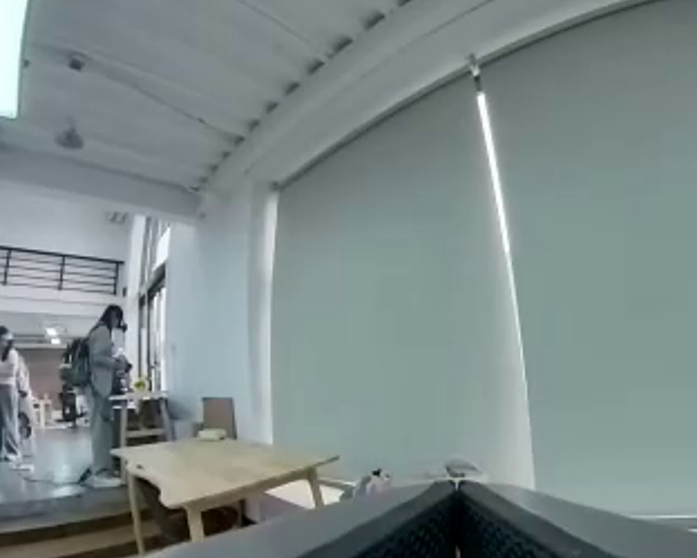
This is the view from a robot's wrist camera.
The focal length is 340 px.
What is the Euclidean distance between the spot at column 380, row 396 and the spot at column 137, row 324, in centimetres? It comes to 610.6 cm.
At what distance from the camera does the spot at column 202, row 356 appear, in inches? I'd estimate 119.8 in.
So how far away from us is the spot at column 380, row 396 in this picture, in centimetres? Depth: 167.2 cm.
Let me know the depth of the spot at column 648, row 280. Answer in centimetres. Looks like 83.4 cm.
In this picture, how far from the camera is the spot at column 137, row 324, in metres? Somewhere near 6.183 m.
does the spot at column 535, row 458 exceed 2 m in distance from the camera no
